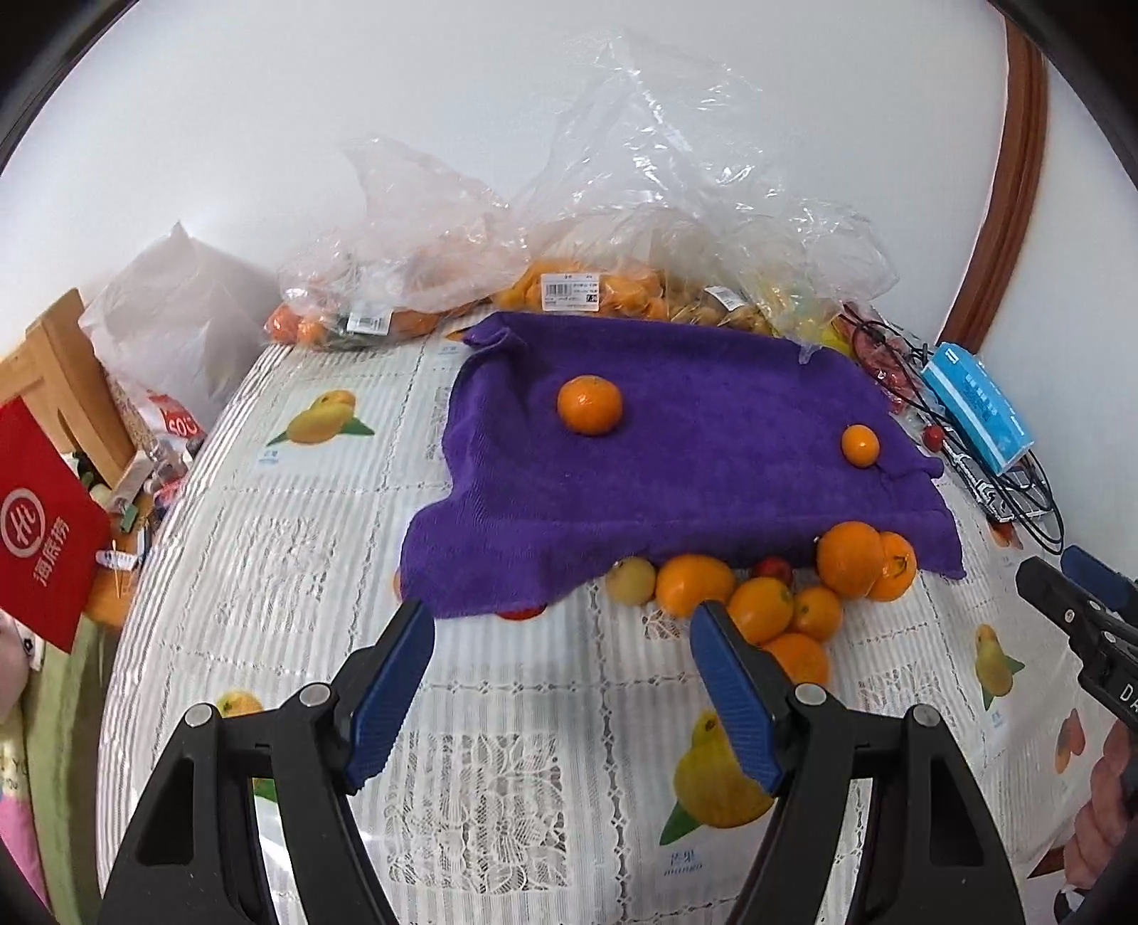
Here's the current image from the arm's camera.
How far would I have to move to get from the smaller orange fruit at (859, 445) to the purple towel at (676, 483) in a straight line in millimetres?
about 161 mm

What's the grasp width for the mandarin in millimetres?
about 43 mm

